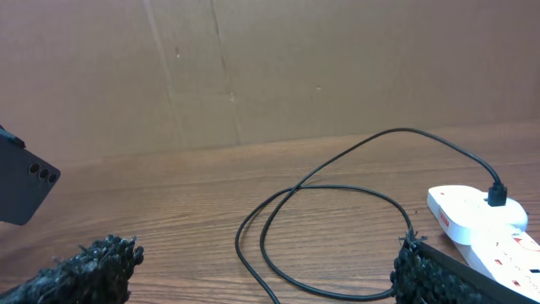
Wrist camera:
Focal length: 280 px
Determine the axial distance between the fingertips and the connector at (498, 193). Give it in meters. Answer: 0.153
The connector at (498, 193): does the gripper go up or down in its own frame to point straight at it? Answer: down
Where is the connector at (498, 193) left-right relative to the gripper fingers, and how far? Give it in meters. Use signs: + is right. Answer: 0.224
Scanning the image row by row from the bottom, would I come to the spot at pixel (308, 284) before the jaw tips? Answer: yes
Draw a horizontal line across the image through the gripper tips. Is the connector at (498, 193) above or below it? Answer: above
